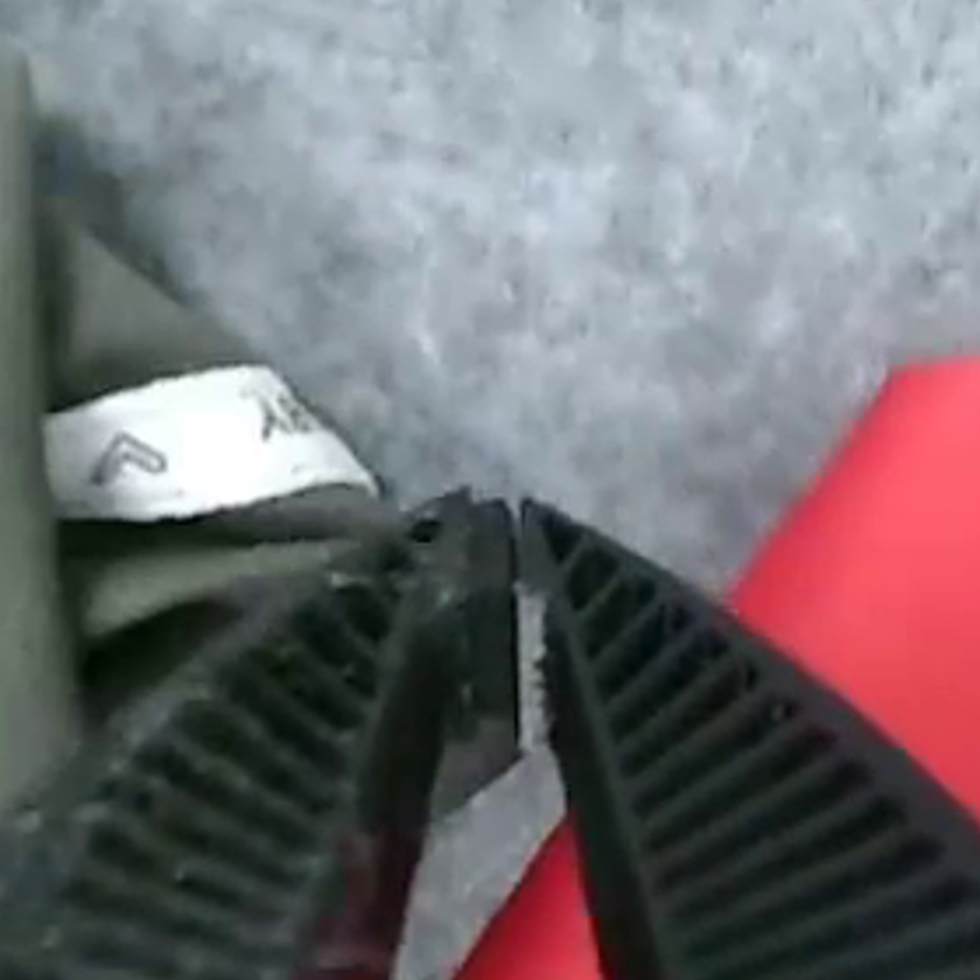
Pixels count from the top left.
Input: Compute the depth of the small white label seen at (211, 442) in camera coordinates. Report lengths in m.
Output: 0.115 meters from the camera.
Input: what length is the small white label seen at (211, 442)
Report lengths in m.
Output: Around 0.021 meters, longest side.
